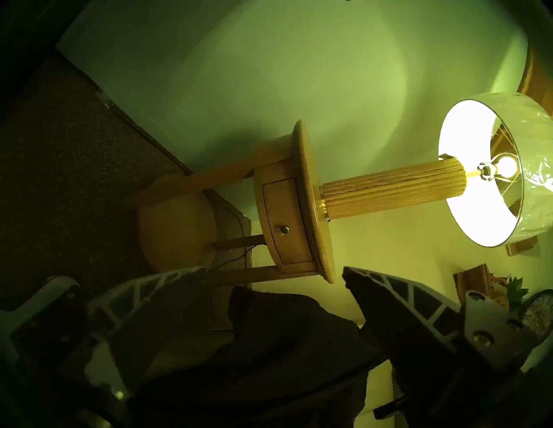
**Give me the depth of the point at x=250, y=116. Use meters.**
About 0.777 meters

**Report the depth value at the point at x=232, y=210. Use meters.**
About 1.461 meters

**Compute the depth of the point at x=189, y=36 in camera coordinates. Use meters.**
About 0.498 meters

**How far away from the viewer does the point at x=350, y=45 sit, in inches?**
About 21.4 inches

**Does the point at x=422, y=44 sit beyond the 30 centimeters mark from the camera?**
Yes

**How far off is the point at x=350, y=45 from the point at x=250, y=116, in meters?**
About 0.410 meters

